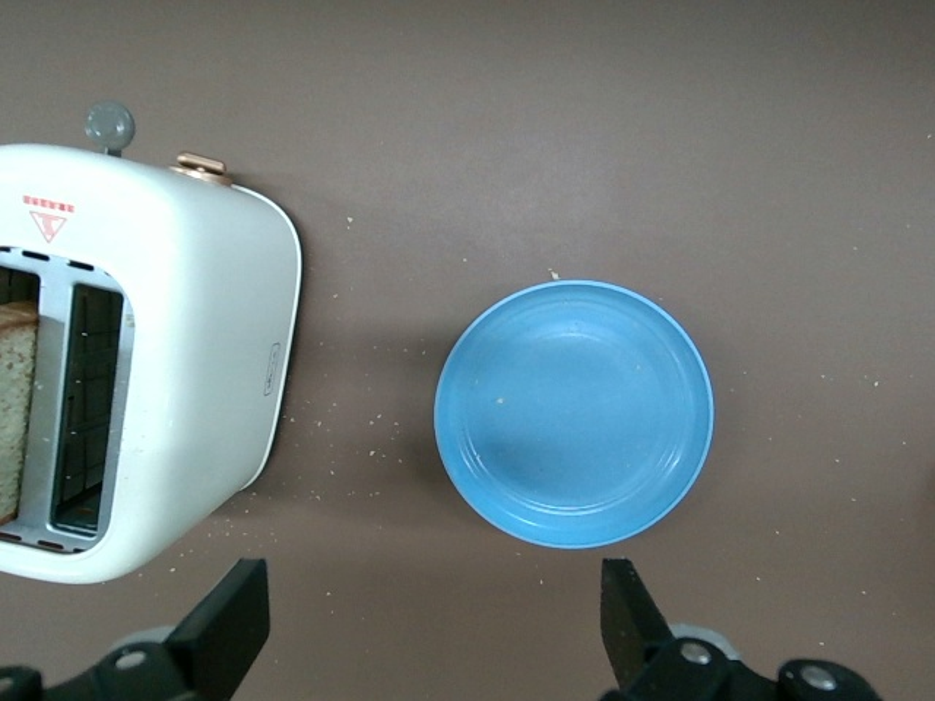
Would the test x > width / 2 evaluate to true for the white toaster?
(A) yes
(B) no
(B)
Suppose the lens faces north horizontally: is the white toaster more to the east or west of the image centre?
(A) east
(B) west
(B)
